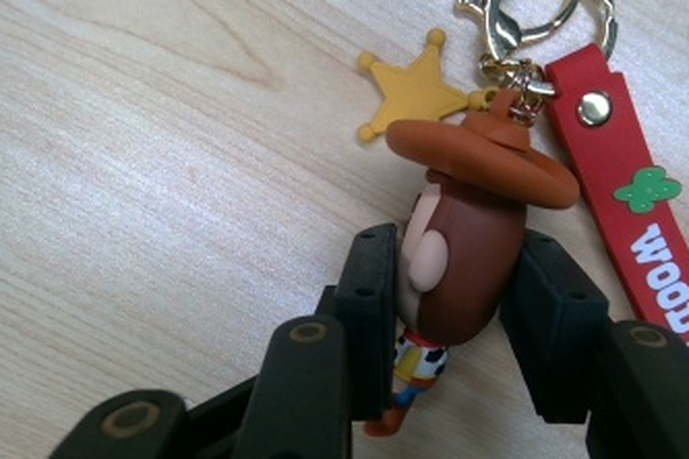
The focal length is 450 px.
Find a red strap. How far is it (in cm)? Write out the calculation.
Position in the image: (673, 300)
Opposite edges: (612, 261), (680, 230)
Size in the image = √((680 − 612)² + (261 − 230)²) = 75 px
Real size ≈ 1.7 cm
Depth = focal length × real size / size in the image = 450 × 1.7 / 75 = 10.2 cm
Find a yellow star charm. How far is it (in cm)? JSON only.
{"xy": [421, 98], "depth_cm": 10.4}
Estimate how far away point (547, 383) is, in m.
0.074
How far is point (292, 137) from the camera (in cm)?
10.6
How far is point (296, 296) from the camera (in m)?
0.110
